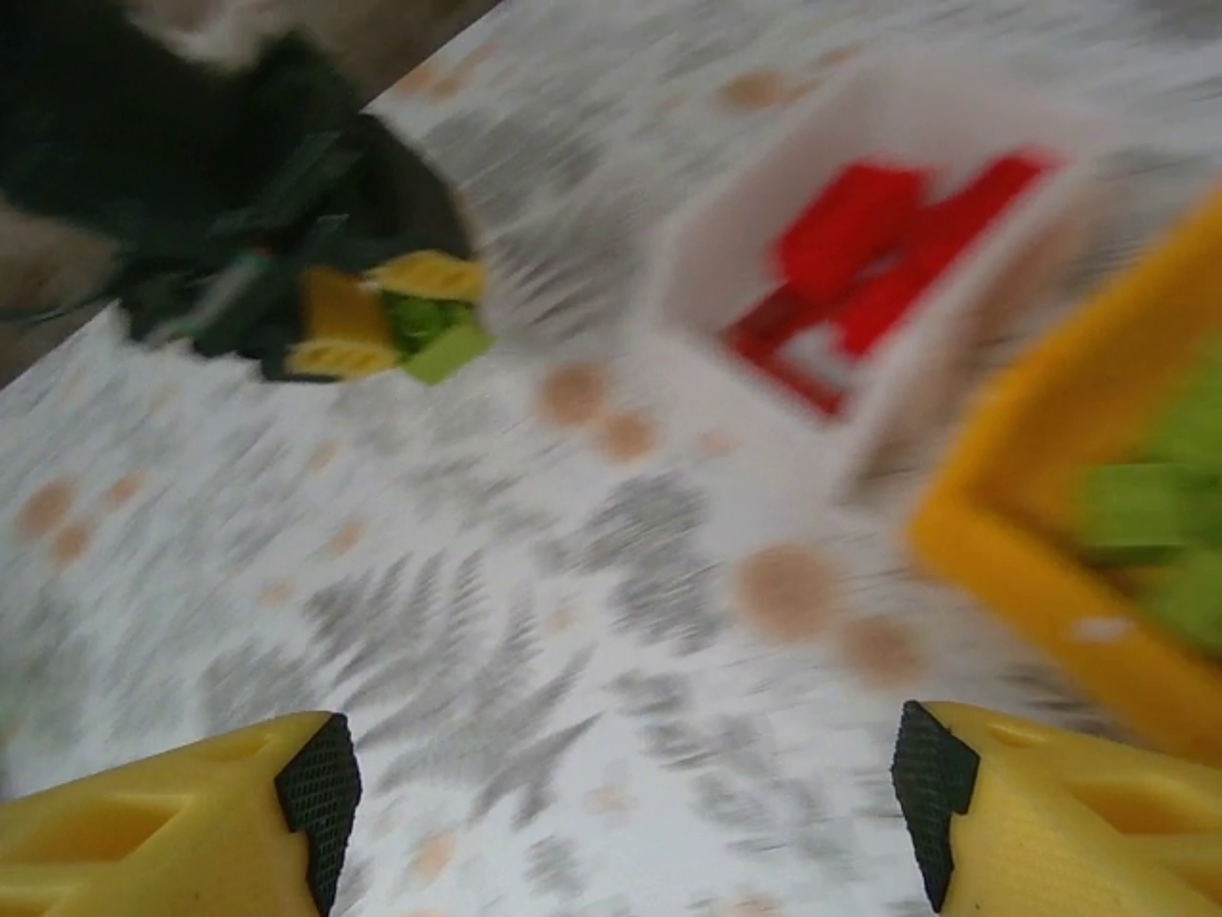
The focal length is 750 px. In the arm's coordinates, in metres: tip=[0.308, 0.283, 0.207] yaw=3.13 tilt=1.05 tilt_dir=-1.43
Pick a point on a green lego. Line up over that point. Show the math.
Green lego: at (1186, 602)
Spot straight below the gripper: (770, 871)
Error right in the picture ≈ 0.137 m
Error up in the picture ≈ 0.065 m
Picture right, in the arm's axes = (cos(yaw), sin(yaw)) = (cos(3.13), sin(3.13)) = (-1.000, 0.012)
Picture up, in the arm's axes = (-sin(yaw), cos(yaw)) = (-0.012, -1.000)
Move = error right * picture right + error up * picture up = 0.137 * (-1.000, 0.012) + 0.065 * (-0.012, -1.000) = (-0.138, -0.063) m
New position = tip + move = (0.308, 0.283) + (-0.138, -0.063) = (0.170, 0.220) m
Length of the move = sqrt((-0.138)^2 + (-0.063)^2) = 0.152 m
Lined up before the move (within 0.02 m)? 0.152 >= 0.02, so no
